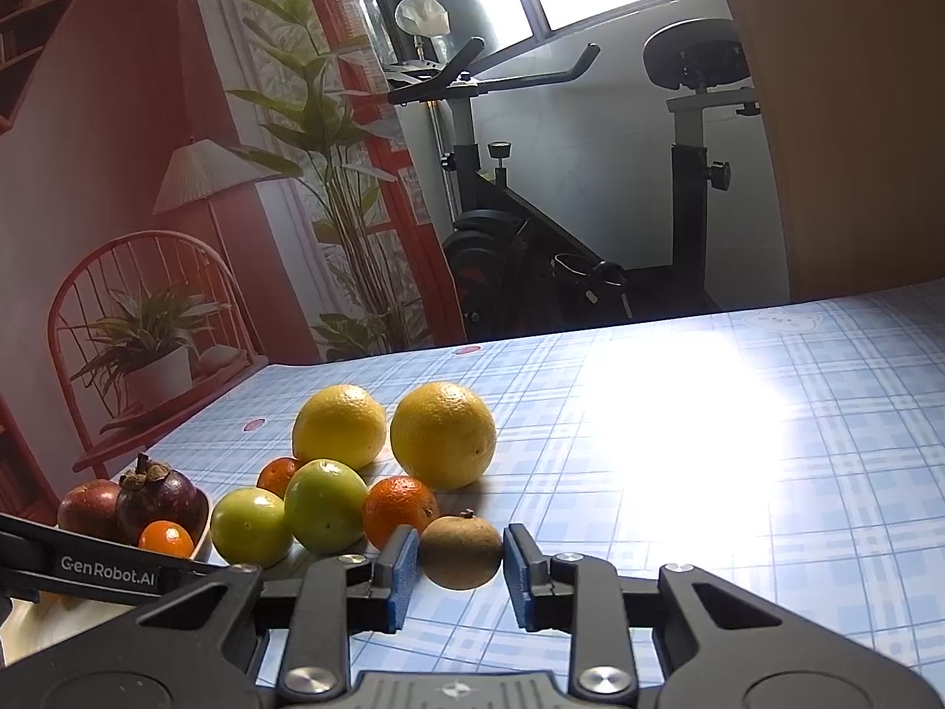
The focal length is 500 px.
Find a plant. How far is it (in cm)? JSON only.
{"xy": [155, 325], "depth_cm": 83.5}
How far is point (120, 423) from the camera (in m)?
0.820
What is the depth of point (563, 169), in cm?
125.1
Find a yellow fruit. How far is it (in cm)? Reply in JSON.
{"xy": [443, 434], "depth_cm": 24.9}
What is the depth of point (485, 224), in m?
1.169
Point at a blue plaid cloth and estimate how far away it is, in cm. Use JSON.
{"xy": [813, 452], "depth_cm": 19.5}
